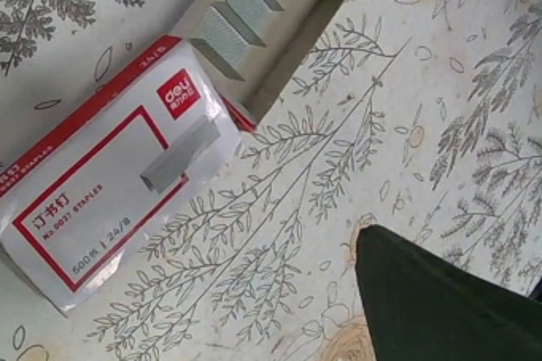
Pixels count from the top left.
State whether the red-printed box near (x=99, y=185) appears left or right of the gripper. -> left
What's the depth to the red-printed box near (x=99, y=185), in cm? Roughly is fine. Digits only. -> 15
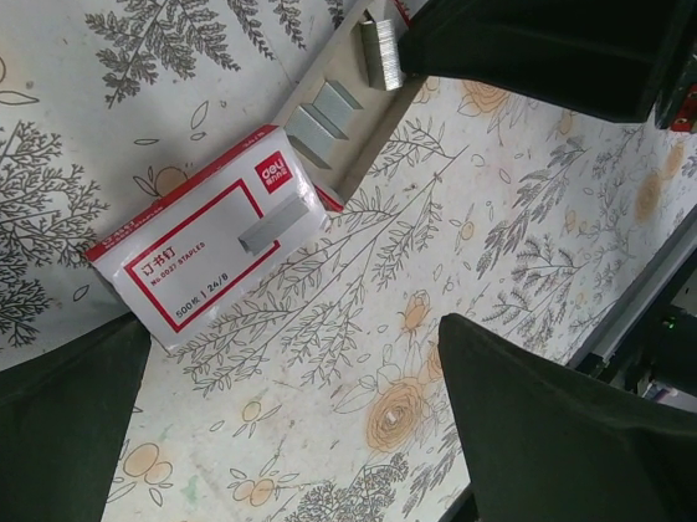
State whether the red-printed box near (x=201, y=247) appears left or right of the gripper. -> left
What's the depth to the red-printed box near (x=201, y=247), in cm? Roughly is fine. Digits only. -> 14
